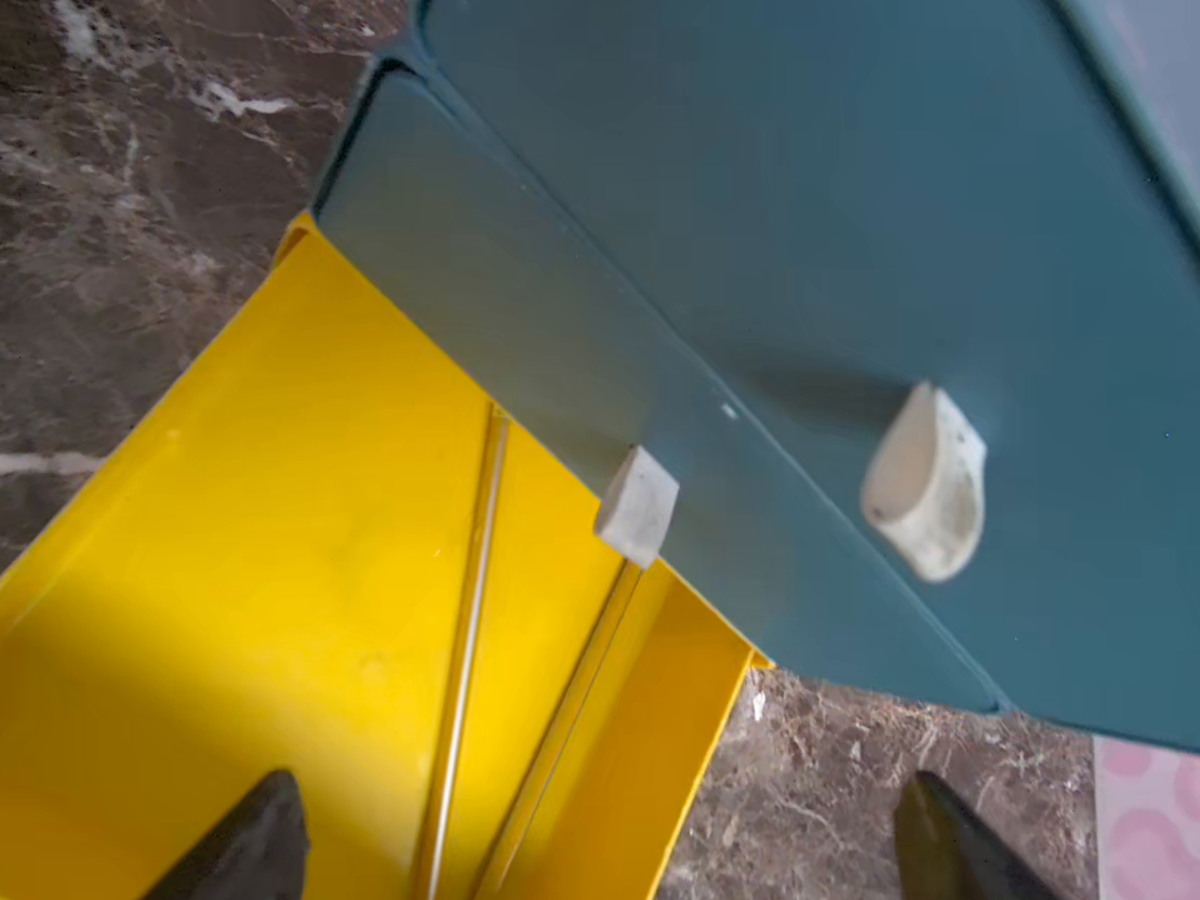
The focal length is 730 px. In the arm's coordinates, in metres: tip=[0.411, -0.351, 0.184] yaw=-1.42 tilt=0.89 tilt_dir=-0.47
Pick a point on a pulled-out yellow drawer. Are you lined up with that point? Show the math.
Pulled-out yellow drawer: at (212, 605)
Spot straight below the gripper: (290, 676)
Error right in the image: about -0.023 m
Error up in the image: about 0.021 m
Image right, in the arm's axes = (cos(yaw), sin(yaw)) = (cos(-1.42), sin(-1.42)) = (0.150, -0.989)
Image up, in the arm's axes = (-sin(yaw), cos(yaw)) = (0.989, 0.150)
Move = error right * image right + error up * image up = -0.023 * (0.150, -0.989) + 0.021 * (0.989, 0.150) = (0.017, 0.026) m
Goal = tip + move = (0.411, -0.351) + (0.017, 0.026) = (0.428, -0.325) m
Distance to move = sqrt(0.017^2 + 0.026^2) = 0.031 m
Lined up (within 0.02 m)? 0.031 >= 0.02, so no
